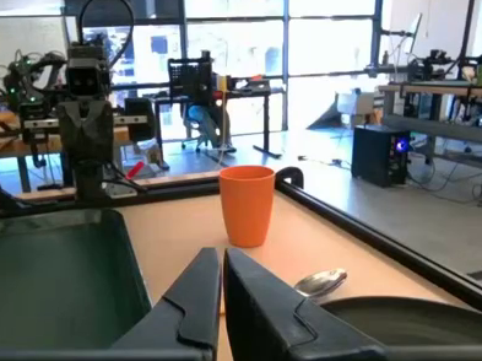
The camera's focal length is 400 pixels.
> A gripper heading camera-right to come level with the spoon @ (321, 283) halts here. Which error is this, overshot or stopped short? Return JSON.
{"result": "stopped short"}
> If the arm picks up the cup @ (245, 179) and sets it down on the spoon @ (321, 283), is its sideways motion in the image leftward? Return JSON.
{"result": "no"}
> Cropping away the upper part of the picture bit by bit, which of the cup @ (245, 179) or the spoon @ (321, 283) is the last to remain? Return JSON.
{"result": "the spoon"}
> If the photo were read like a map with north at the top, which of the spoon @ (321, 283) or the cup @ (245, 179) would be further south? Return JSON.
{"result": "the spoon"}
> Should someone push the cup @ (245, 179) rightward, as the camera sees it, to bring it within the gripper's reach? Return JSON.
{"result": "no"}
